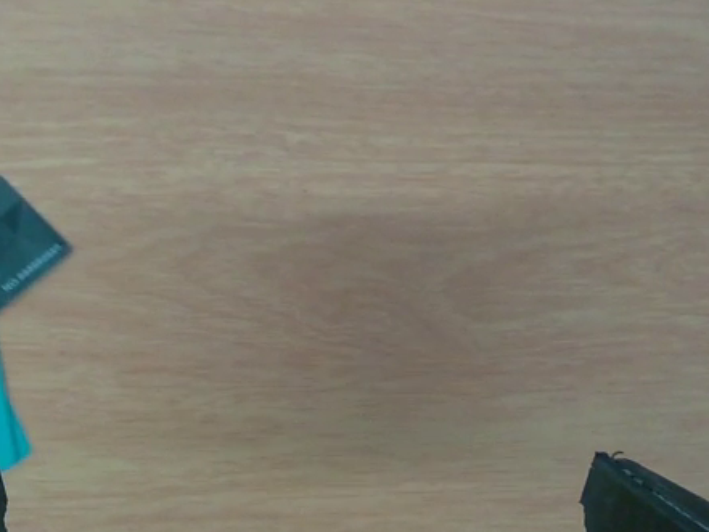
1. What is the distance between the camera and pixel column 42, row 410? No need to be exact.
0.22 meters
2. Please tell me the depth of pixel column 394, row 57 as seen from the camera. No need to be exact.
0.30 meters
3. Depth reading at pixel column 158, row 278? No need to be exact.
0.25 meters
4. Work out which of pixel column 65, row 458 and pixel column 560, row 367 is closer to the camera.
pixel column 65, row 458
